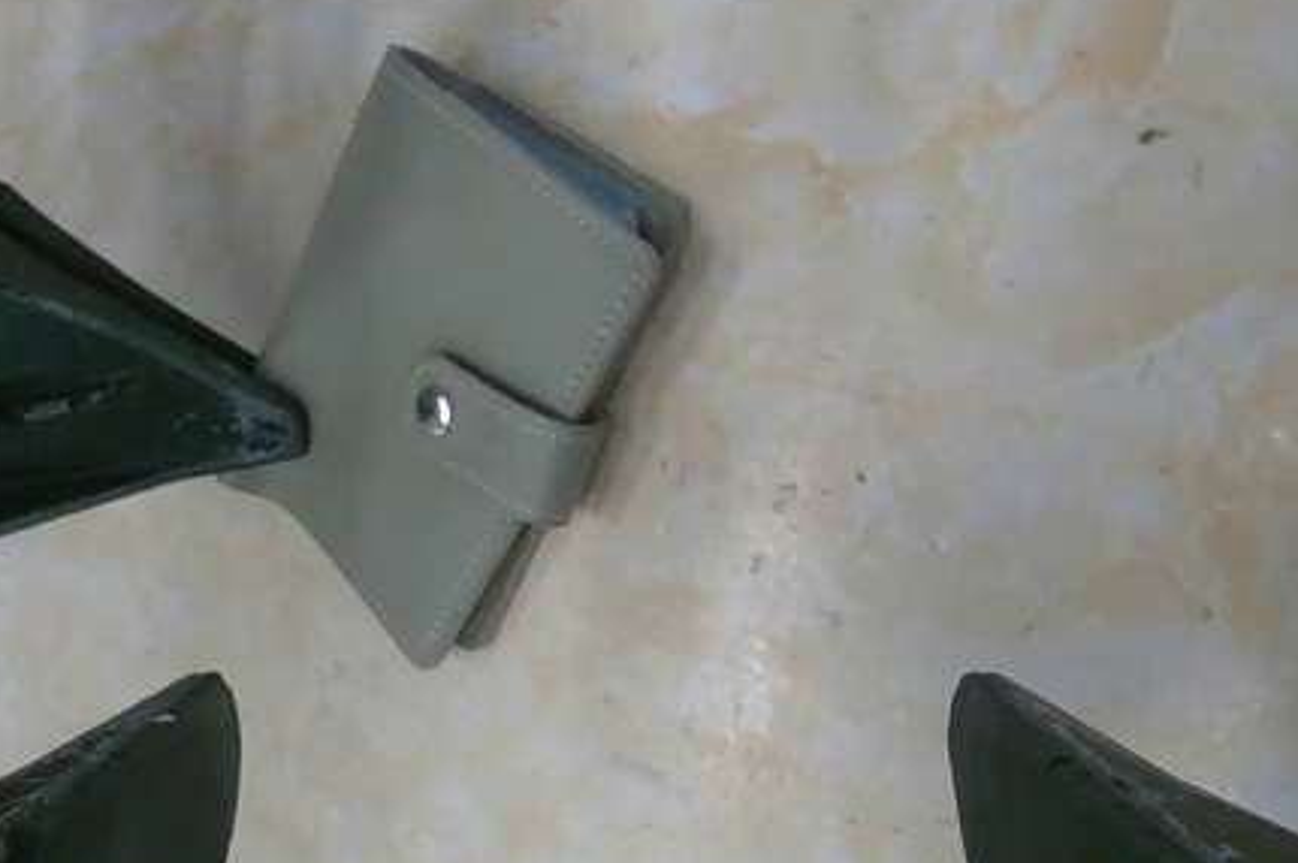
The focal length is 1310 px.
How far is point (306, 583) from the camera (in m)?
0.31
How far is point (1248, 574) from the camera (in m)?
0.19
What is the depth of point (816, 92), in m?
0.23
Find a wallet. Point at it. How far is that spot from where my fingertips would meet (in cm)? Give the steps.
Where the fingertips would meet: pixel (593, 699), depth: about 14.9 cm
Wallet: pixel (490, 254), depth: about 25.2 cm
Forward = object depth - fingertip depth = 25.2 - 14.9 = 10.3 cm
Right of the fingertips: about -2.3 cm
Down from the fingertips: about -7.1 cm
Distance = sqrt(forward^2 + right^2 + down^2) = sqrt(10.3^2 + (-2.3)^2 + (-7.1)^2) = 12.7 cm
